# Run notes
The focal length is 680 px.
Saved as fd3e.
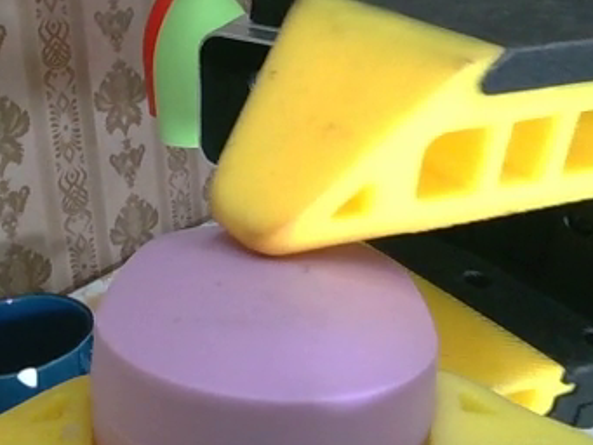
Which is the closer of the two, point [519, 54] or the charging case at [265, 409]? charging case at [265, 409]
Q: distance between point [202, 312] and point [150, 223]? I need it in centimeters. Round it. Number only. 65
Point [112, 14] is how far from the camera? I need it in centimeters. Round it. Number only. 60
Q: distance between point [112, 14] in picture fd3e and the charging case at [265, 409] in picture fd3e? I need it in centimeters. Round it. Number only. 61
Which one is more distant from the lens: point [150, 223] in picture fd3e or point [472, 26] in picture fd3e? point [150, 223] in picture fd3e
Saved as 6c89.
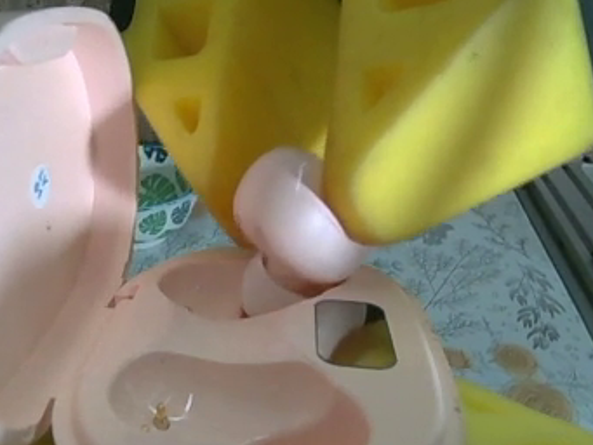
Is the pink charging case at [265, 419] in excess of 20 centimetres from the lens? No.
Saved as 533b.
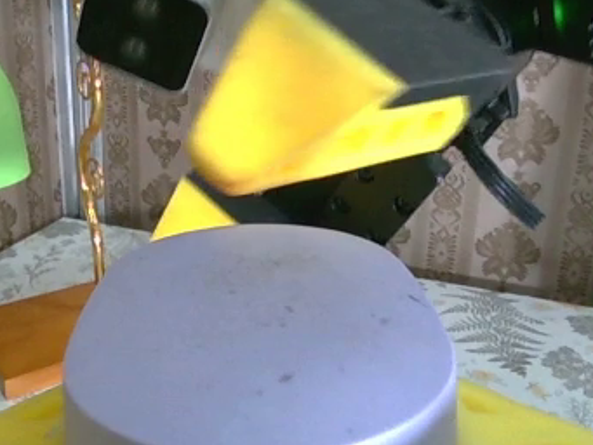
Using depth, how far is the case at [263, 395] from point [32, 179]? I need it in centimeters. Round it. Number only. 83
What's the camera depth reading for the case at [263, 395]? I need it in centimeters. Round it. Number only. 6
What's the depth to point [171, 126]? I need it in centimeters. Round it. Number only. 84
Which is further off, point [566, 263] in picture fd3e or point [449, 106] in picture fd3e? point [566, 263] in picture fd3e
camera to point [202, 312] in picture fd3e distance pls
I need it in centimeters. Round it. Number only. 7
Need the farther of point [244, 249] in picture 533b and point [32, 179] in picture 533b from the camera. point [32, 179] in picture 533b
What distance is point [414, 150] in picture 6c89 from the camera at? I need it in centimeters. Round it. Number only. 8
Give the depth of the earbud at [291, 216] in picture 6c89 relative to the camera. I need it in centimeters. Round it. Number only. 8
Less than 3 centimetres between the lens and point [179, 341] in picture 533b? No.
